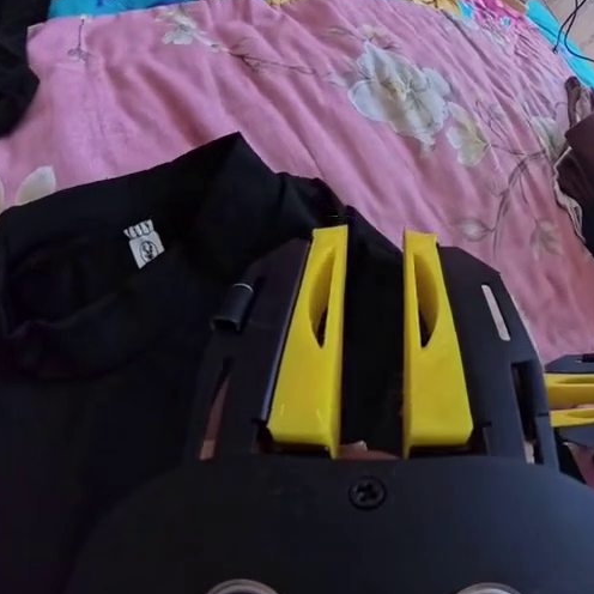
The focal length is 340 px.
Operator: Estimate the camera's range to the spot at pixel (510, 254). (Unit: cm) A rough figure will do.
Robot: 27 centimetres.
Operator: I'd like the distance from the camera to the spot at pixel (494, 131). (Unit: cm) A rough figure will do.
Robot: 30 centimetres.
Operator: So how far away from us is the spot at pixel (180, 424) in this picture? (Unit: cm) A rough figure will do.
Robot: 18 centimetres.
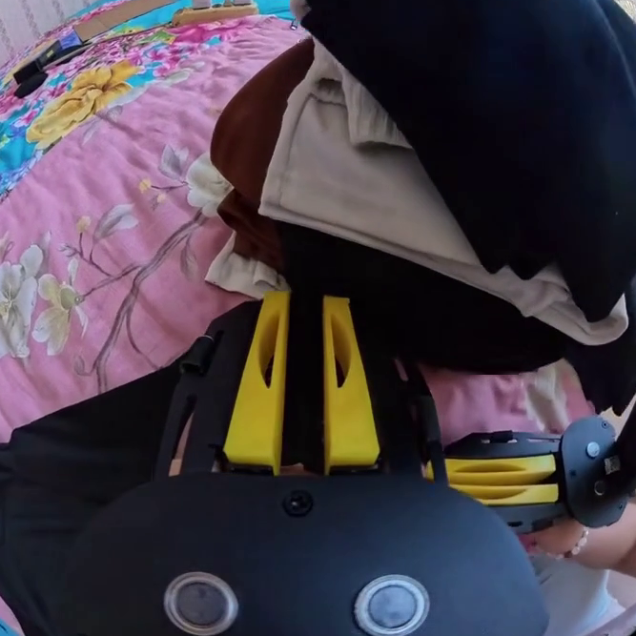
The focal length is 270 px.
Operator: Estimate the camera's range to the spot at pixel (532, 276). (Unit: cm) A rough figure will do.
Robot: 10 centimetres.
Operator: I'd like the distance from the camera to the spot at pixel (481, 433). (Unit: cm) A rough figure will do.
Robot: 19 centimetres.
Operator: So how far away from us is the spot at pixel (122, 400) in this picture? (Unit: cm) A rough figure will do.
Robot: 17 centimetres.
